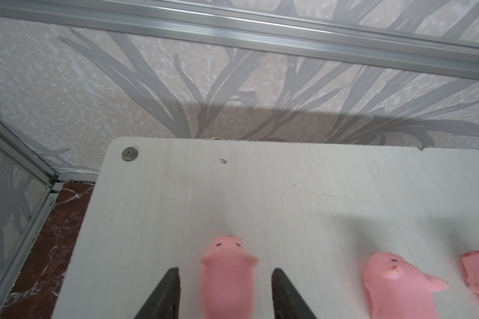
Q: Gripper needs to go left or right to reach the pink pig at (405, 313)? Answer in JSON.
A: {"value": "right"}
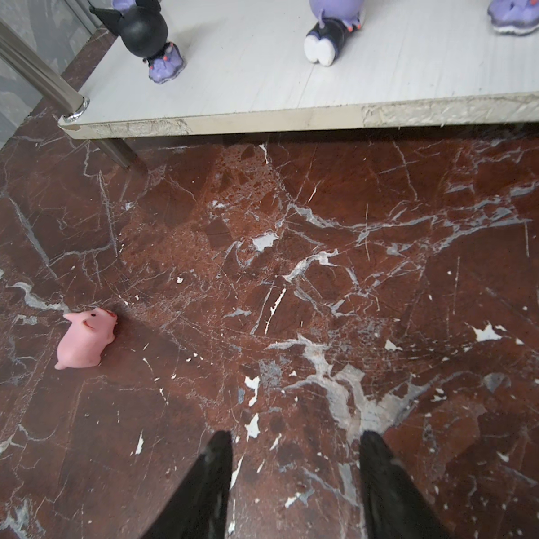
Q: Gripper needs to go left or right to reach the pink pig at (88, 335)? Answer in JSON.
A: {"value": "left"}
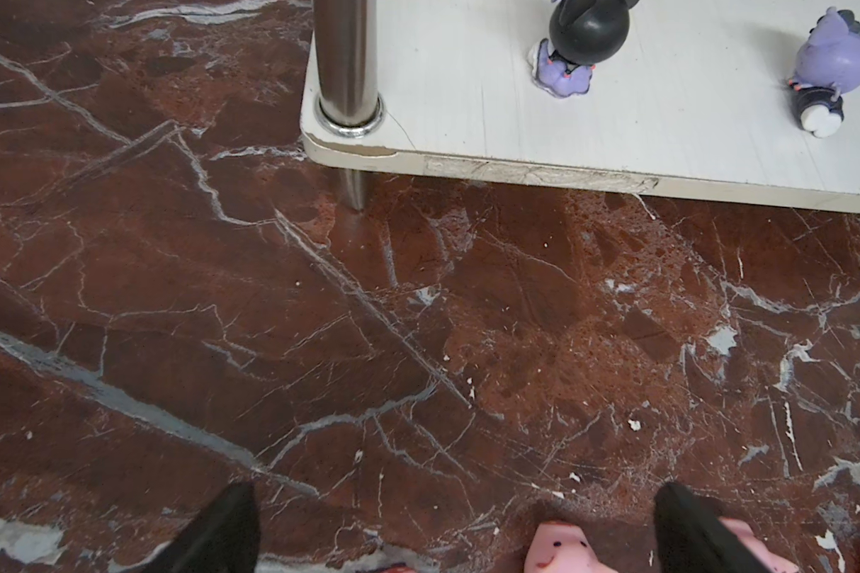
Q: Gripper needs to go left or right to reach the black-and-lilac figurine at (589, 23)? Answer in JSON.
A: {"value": "right"}
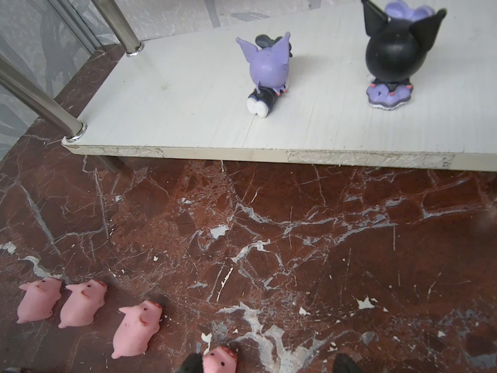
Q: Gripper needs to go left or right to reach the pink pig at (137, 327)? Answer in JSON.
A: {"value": "left"}
